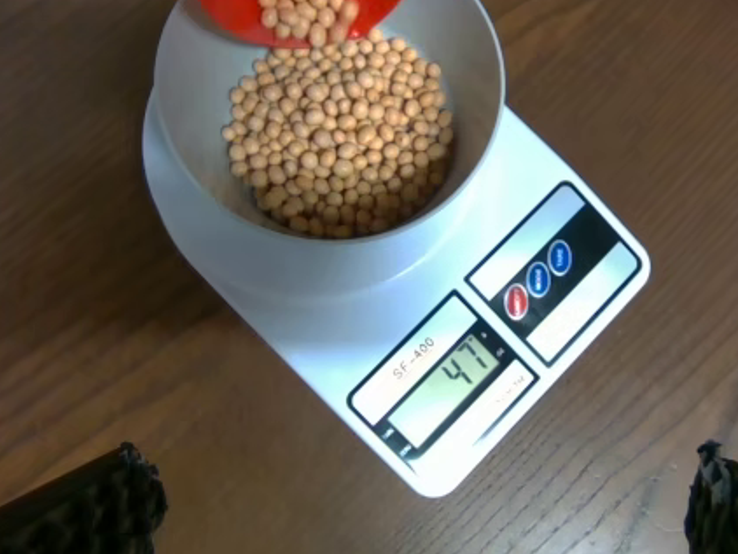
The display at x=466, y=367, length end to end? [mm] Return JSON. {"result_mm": 51}
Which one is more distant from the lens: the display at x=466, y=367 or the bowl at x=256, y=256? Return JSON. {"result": "display"}
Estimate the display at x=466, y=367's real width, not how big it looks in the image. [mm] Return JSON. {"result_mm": 19}
